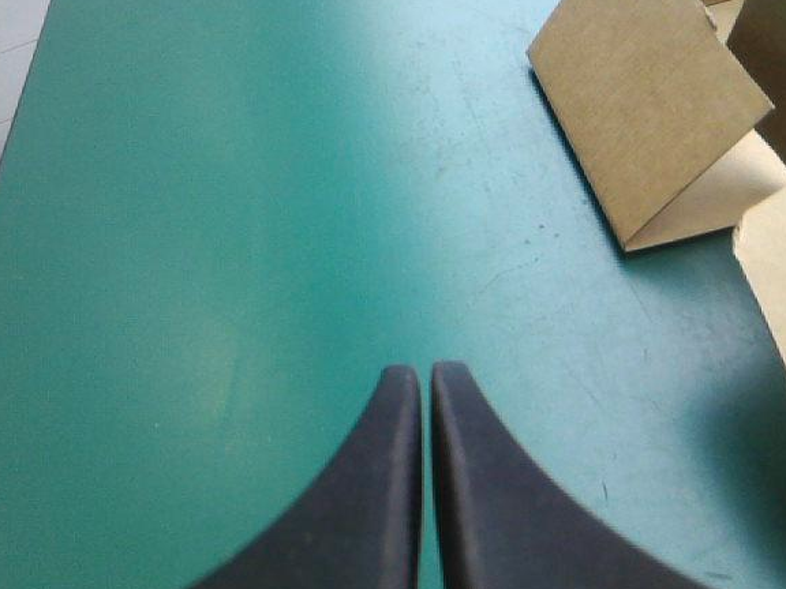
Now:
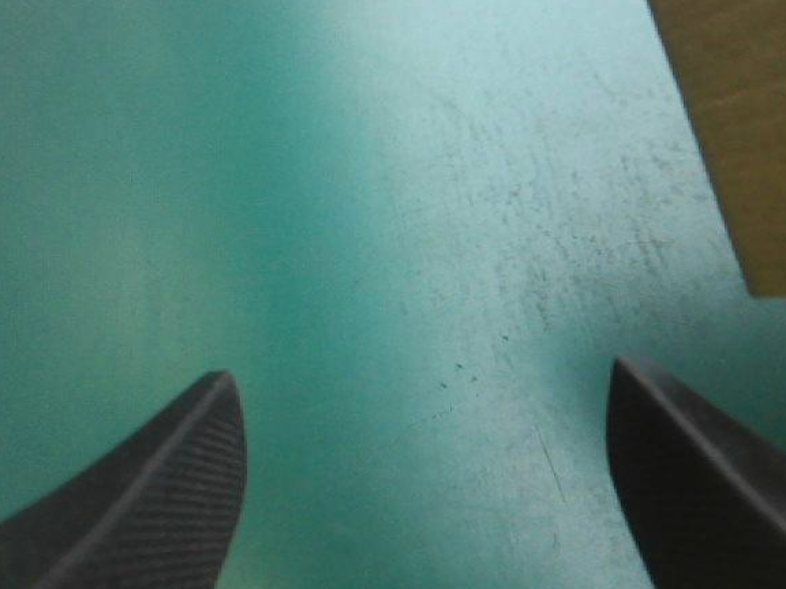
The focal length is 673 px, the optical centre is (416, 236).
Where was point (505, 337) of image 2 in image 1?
[584, 201]
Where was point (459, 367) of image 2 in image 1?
[542, 227]
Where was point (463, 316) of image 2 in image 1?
[543, 188]
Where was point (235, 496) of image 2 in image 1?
on the gripper
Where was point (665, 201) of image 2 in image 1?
hidden
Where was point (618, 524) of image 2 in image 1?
[707, 338]
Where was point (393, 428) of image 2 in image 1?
[483, 278]
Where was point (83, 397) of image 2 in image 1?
[202, 275]
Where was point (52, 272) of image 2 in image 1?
[172, 185]
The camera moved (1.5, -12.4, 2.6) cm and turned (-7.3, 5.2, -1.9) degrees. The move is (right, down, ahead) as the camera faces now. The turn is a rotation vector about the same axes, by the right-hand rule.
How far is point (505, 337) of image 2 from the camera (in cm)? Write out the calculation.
Same point in image 1: (584, 201)
Lens distortion: small
Corrected for the turn = (584, 201) rotated by (7.3, -5.2, 1.9) degrees = (525, 120)
Shift in y = 120 - 337 = -217 px
Pixels from centre = 120 - 236 = -116 px
Depth = (focal length * move down - pixels from centre * move ahead) / shift = (673 * (-12.4) - (-116) * 2.6) / (-217) = (-8345.2 - (-301.6)) / (-217) = -8043.6 / (-217) = 37.1 cm
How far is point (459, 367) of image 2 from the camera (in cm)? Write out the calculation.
Same point in image 1: (542, 227)
Lens distortion: small
Corrected for the turn = (542, 227) rotated by (7.3, -5.2, 1.9) degrees = (482, 144)
Shift in y = 144 - 367 = -223 px
Pixels from centre = 144 - 236 = -92 px
Depth = (focal length * move down - pixels from centre * move ahead) / shift = (673 * (-12.4) - (-92) * 2.6) / (-223) = (-8345.2 - (-239.2)) / (-223) = -8106 / (-223) = 36.3 cm
